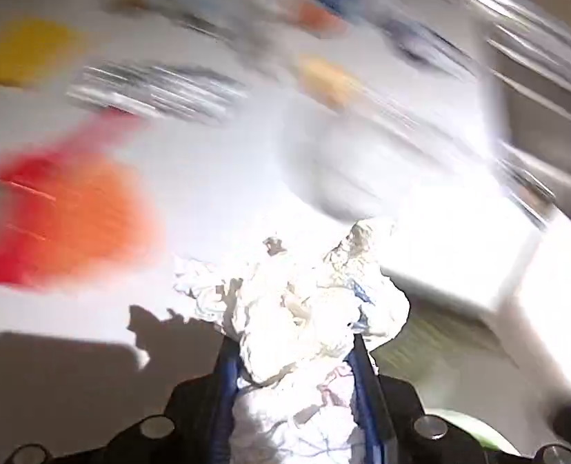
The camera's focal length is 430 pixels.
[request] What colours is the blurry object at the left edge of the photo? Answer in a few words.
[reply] Red and orange
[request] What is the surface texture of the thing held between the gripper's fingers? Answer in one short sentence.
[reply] Its surface is crumpled and full of wrinkles.
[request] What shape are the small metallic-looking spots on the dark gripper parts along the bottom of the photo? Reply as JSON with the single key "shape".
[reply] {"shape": "round"}
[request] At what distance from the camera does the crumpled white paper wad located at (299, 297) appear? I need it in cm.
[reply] 11.2
